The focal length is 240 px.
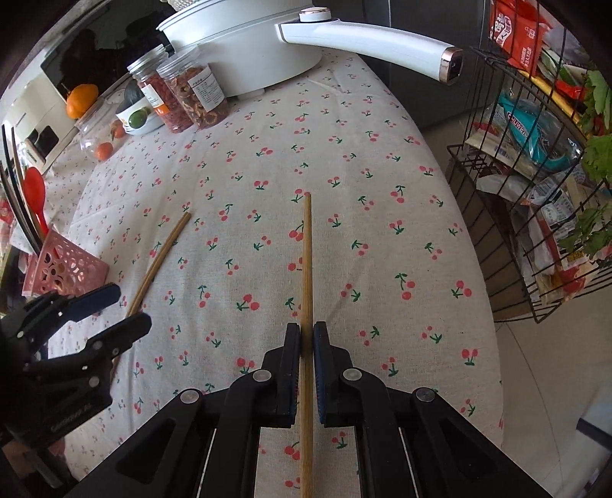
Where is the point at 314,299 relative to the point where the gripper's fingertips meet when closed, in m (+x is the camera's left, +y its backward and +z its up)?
(-0.003, -0.027, 0.017)

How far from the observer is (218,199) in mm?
207

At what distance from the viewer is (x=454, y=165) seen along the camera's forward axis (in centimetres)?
30.8

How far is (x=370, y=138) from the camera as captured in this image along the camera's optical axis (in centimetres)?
20.0

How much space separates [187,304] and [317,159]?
0.171 meters

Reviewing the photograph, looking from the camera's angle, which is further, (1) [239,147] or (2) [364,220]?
(1) [239,147]

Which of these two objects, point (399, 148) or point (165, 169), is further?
point (165, 169)

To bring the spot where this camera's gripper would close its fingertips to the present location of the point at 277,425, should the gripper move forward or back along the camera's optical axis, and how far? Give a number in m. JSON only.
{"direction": "back", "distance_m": 0.066}

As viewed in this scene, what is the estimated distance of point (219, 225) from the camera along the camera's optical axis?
0.196 m

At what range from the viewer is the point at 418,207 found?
16.5cm

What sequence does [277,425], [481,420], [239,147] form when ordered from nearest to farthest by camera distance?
[277,425] < [481,420] < [239,147]

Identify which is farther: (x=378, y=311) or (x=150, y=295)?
(x=150, y=295)

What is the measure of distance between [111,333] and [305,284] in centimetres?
13.0

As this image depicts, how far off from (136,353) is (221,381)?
0.325 feet

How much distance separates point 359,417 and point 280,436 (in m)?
0.095

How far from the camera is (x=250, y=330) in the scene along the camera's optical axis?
0.157 meters

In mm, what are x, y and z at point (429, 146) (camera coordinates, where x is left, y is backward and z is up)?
(-353, -551, 356)

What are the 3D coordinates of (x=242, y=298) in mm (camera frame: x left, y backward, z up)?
(48, -167, -21)

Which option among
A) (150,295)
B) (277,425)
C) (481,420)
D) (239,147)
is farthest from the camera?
(239,147)

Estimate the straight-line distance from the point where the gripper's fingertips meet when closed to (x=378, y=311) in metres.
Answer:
0.048

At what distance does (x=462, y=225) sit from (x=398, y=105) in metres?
0.178

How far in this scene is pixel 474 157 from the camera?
272mm

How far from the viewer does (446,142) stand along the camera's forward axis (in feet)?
1.782

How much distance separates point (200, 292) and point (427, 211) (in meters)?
0.190

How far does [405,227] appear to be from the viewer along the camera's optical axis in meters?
0.162

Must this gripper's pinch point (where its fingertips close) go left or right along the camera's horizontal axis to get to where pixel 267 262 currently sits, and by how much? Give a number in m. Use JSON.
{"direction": "left", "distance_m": 0.031}

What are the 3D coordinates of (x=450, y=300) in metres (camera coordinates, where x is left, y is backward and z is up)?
(-0.094, -0.135, -0.020)
